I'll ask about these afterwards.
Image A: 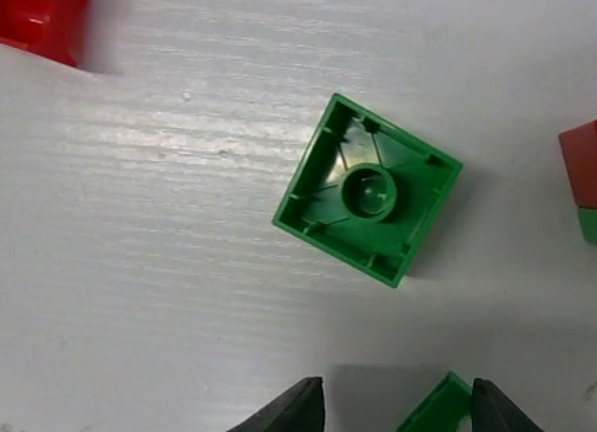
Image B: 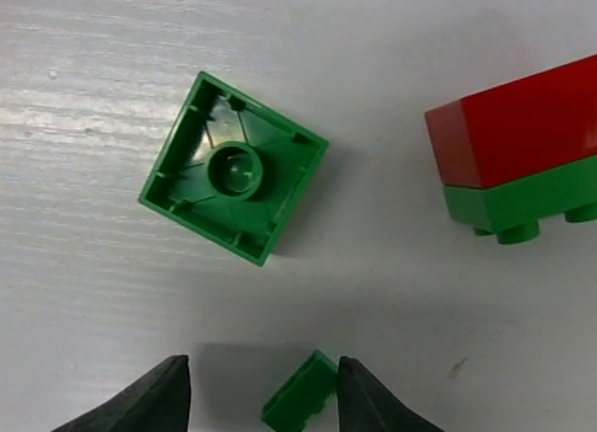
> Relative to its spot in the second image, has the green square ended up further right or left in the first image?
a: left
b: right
b: right
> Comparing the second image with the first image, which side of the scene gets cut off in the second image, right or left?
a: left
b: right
a: left
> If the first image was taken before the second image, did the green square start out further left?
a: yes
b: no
b: no
